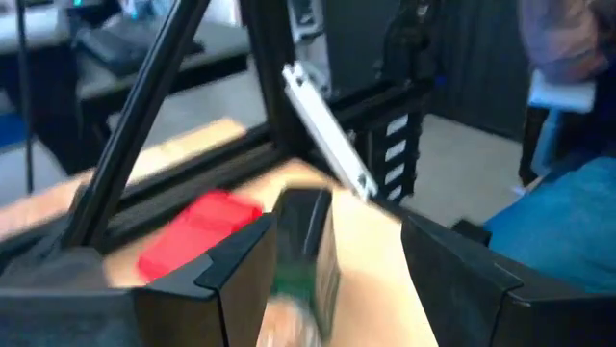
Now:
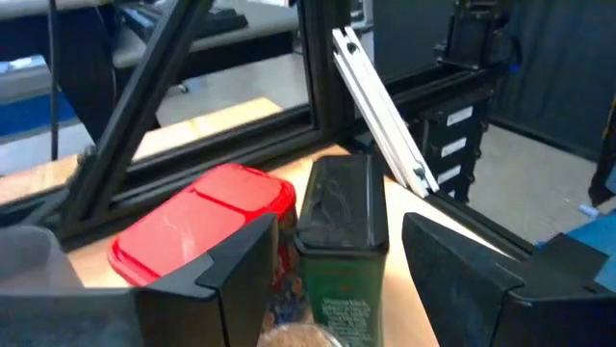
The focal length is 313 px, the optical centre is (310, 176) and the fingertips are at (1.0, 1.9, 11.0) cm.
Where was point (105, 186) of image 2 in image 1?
[102, 216]
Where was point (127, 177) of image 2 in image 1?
[118, 207]
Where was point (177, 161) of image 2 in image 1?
[159, 186]
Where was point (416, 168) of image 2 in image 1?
[360, 175]
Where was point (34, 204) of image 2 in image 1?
[30, 239]
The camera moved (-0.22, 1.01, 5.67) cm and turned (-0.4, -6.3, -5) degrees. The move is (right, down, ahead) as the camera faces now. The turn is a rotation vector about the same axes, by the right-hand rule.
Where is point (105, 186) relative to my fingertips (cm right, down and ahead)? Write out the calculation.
Match in image 1: (102, 216)
Lens distortion: small
Corrected for the turn = (102, 216) rotated by (0.4, 6.3, 5) degrees = (146, 196)
Shift in x = 146 - 105 = 41 px
Pixels from centre = 146 - 310 = -164 px
Depth = (focal length * move right - pixels from centre * move ahead) / shift = (313 * (-0.22) - (-164) * 5.67) / 41 = (-68.86 - (-929.88)) / 41 = 861.02 / 41 = 21.0 cm
Right of the camera = (x - centre x) * depth / focal length = (105 - 310) * 21.0 / 313 = -13.8 cm
Down from the camera = (y - centre y) * depth / focal length = (186 - 176) * 21.0 / 313 = 0.7 cm
Offset = (right, down, depth) - fingertips = (-13.8, 0.7, 21.0) - (1.0, 1.9, 11.0) = (-14.8, -1.2, 10.0) cm
Would the fingertips close on that exact spot? no
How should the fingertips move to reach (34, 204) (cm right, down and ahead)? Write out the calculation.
Match in image 1: (30, 239)
Lens distortion: small
Corrected for the turn = (30, 239) rotated by (0.4, 6.3, 5) degrees = (83, 210)
Shift in x = 83 - 34 = 49 px
Pixels from centre = 83 - 310 = -227 px
Depth = (focal length * move right - pixels from centre * move ahead) / shift = (313 * (-0.22) - (-227) * 5.67) / 49 = (-68.86 - (-1287.09)) / 49 = 1218.23 / 49 = 24.9 cm
Right of the camera: about -22.3 cm
Down from the camera: about 2.3 cm
Offset = (right, down, depth) - fingertips = (-22.3, 2.3, 24.9) - (1.0, 1.9, 11.0) = (-23.3, 0.4, 13.9) cm
Would the fingertips close on that exact spot? no
